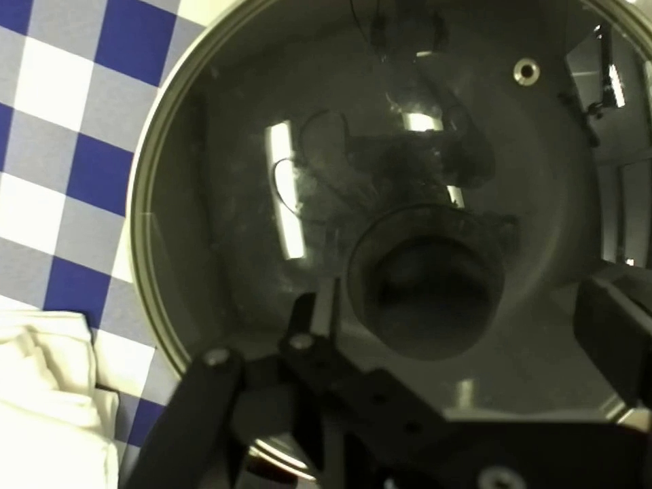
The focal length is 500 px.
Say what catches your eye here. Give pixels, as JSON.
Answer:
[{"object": "lid", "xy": [221, 204]}, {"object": "knob", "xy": [435, 299]}]

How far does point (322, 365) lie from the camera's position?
111 mm

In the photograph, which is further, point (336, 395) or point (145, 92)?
point (145, 92)

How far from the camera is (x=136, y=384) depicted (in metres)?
0.372

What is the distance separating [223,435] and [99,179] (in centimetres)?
27.7

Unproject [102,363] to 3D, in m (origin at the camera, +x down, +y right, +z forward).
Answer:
(0.085, -0.158, 0.369)

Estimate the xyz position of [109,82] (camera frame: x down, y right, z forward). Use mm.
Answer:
(-97, -128, 310)

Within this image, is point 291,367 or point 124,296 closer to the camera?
point 291,367

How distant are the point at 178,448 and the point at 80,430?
296 mm

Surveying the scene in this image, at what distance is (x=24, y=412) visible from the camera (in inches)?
13.55

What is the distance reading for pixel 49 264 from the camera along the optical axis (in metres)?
0.351

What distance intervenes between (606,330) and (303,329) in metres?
0.088

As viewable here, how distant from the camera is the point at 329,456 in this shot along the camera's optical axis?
10.3cm

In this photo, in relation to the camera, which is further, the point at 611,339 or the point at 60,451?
the point at 60,451

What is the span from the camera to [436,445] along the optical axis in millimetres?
80

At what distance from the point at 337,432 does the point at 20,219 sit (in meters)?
0.322

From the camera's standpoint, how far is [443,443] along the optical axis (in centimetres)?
8.0

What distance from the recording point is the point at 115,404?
1.224ft
